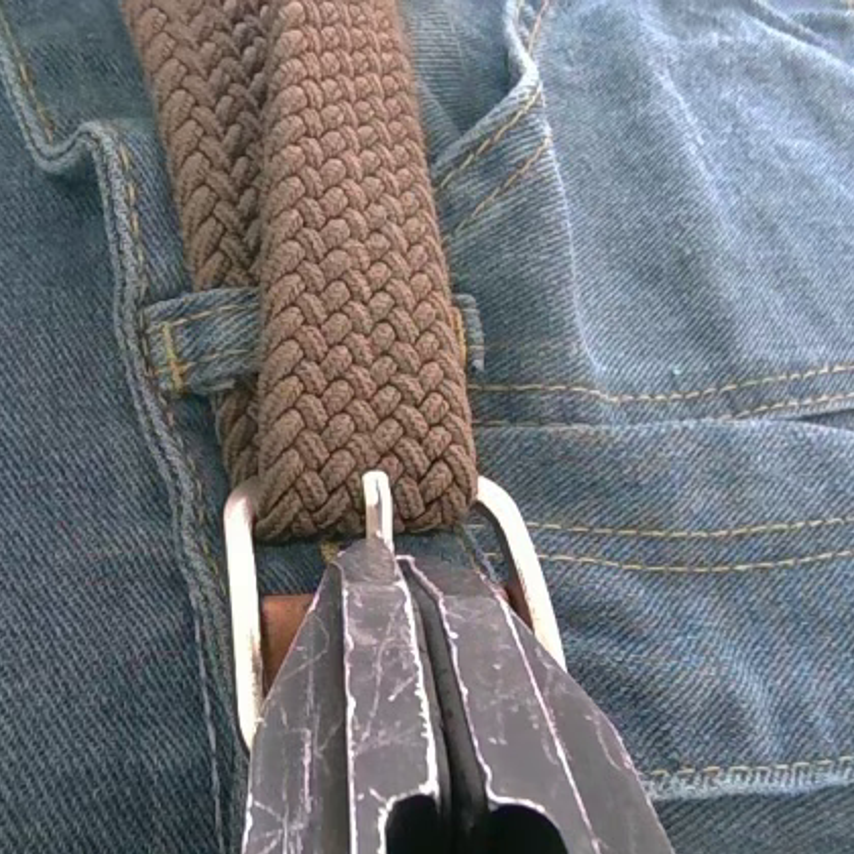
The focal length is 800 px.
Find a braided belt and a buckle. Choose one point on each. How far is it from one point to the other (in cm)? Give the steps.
Braided belt: at (338, 306), depth ≈ 10.4 cm
Buckle: at (242, 590), depth ≈ 9.9 cm
Offset in the image plane ≈ 3.8 cm
Depth offset = 10.4 - 9.9 = 0.5 cm
Straight-line distance = √(offset in the image plane² + depth offset²) = √(3.8² + 0.5²) = 3.8 cm
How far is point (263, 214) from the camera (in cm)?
11.0
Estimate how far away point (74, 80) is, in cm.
13.3
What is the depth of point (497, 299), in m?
0.13
